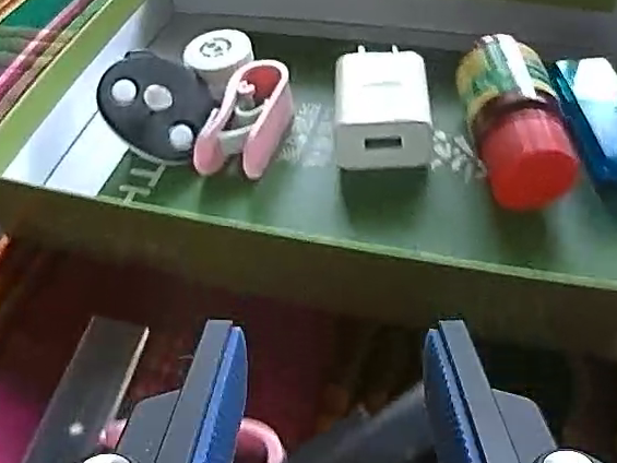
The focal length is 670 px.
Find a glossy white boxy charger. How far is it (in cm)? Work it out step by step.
Location: (383, 123)
Opposite edges: (333, 109), (430, 109)
Apparent size = 430 - 333 = 97 px
Real size ≈ 3.2 cm
Distance from the camera = focal length × real size / apparent size = 670 × 3.2 / 97 = 22.1 cm
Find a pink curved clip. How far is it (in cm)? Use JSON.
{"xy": [247, 118], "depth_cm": 23.5}
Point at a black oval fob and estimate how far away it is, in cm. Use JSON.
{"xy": [154, 107], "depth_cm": 22.5}
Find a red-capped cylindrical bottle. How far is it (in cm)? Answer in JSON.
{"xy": [514, 123], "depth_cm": 19.7}
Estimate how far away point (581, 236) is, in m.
0.199
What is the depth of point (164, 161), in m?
0.230
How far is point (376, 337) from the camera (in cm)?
18.4
